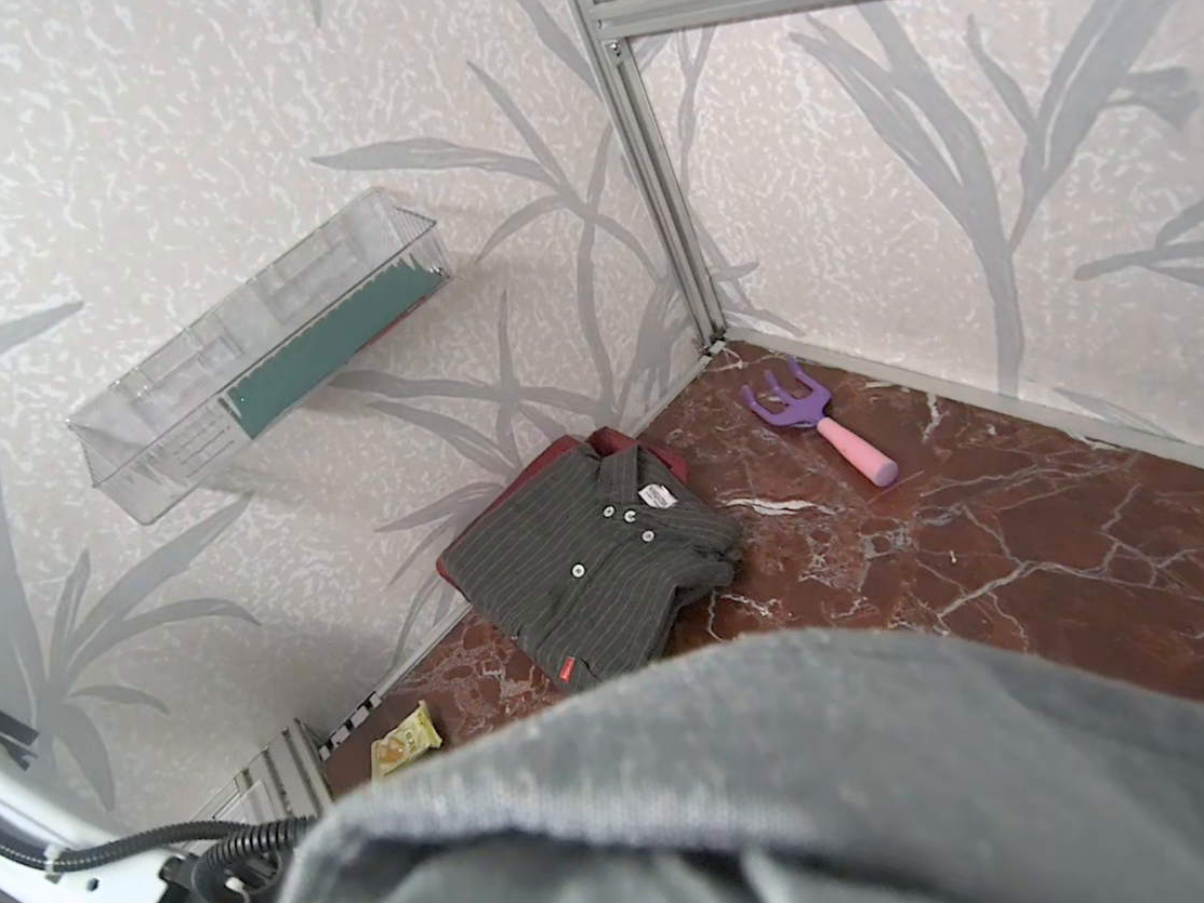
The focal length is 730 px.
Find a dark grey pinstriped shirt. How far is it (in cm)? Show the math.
Position in the image: (581, 567)
Endpoints: (516, 640), (674, 477)
Size in pixels = √((674 - 516)² + (640 - 477)²) = 227 px
Actual size ≈ 23.0 cm
Depth = focal length · actual size / size in pixels = 730 · 23.0 / 227 = 74.0 cm
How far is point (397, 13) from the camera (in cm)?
69.4
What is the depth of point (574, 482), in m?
0.803
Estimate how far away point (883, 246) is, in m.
0.726
